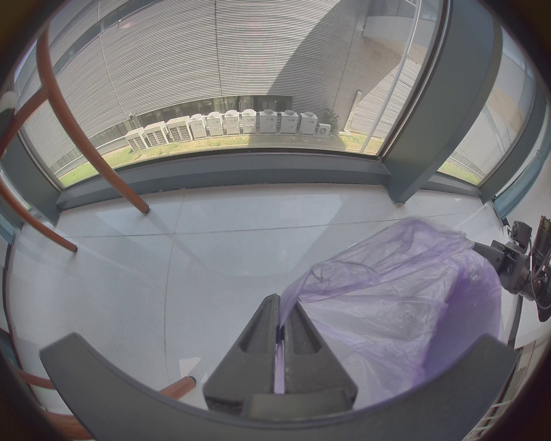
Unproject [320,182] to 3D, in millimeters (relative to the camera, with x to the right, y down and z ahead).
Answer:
(133, -114, 420)

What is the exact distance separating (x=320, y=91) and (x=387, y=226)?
394 mm

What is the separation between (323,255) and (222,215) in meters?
0.251

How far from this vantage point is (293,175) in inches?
15.38

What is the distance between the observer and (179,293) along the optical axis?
0.826 ft

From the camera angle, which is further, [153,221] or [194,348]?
[153,221]

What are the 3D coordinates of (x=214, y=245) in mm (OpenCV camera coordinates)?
(-132, 53, 309)

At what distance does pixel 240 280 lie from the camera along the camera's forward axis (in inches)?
10.95

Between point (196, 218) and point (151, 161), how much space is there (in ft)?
0.852

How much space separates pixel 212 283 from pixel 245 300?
7.3 centimetres

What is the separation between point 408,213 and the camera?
0.406 metres

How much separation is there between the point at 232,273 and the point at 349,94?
0.494 m

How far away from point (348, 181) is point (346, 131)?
14.9 centimetres

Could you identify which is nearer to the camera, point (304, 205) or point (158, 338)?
point (158, 338)

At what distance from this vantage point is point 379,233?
0.331 m

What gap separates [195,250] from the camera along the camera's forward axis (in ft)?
0.984

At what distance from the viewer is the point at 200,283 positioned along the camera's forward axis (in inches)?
10.52

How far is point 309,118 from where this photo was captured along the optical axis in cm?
33.5

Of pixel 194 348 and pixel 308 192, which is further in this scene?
pixel 308 192

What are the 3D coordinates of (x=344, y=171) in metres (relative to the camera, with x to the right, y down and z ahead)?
(0.199, -0.144, 0.395)

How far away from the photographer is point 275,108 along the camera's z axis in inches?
12.14
